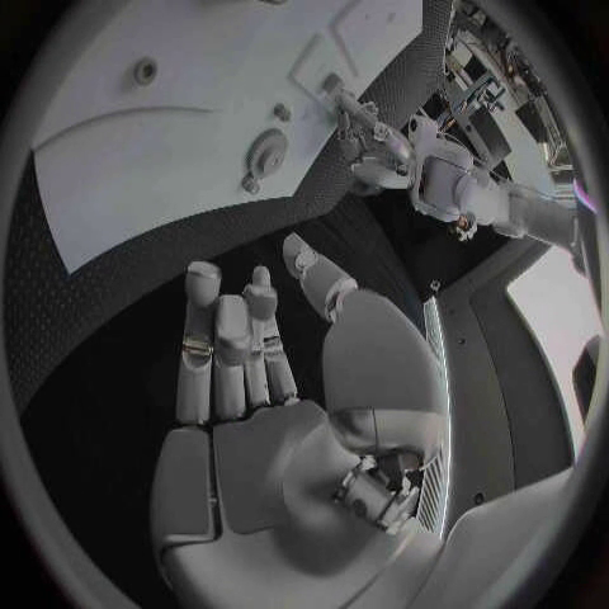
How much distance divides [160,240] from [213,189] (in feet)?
0.283

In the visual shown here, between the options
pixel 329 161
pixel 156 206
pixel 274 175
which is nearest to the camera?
pixel 156 206

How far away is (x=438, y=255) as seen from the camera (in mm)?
2483

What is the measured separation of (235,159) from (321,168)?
264mm

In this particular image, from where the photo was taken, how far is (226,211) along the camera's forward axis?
24.2 cm

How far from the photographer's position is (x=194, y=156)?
12.6 centimetres

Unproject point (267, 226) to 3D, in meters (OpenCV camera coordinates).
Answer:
(-0.083, -0.157, 0.412)

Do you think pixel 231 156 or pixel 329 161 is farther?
pixel 329 161

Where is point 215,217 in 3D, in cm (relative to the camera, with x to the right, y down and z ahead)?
(-13.0, -10.6, 23.2)

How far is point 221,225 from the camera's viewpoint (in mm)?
260

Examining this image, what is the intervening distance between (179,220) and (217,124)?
0.107m

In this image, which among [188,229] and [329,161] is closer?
[188,229]

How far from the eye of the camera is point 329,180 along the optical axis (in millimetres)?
465

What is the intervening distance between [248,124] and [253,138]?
2.1 cm

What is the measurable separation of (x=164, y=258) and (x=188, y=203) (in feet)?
0.267

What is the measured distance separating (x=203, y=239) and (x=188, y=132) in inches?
6.42

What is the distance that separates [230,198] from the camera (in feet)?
0.724

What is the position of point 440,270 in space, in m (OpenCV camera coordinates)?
(2.665, -0.499, 2.566)

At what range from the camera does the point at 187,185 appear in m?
0.145

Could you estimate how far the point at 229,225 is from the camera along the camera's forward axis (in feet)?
0.917

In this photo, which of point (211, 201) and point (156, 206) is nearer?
point (156, 206)

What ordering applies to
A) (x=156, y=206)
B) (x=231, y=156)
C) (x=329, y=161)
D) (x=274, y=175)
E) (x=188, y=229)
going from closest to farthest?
(x=156, y=206) < (x=231, y=156) < (x=188, y=229) < (x=274, y=175) < (x=329, y=161)

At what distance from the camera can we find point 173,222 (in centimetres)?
16.8
